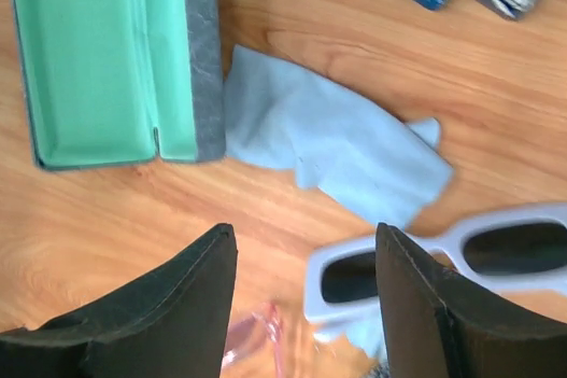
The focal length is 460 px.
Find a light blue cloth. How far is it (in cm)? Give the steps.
Pixel: (308, 126)
Edges: (313, 187), (351, 91)
Span in the image = √((351 − 313)² + (187 − 91)²) = 103 px
True span ≈ 5.6 cm
Depth = focal length × true span / span in the image = 460 × 5.6 / 103 = 25.0 cm
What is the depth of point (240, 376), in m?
0.294
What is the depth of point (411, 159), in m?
0.237
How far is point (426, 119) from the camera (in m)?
0.242
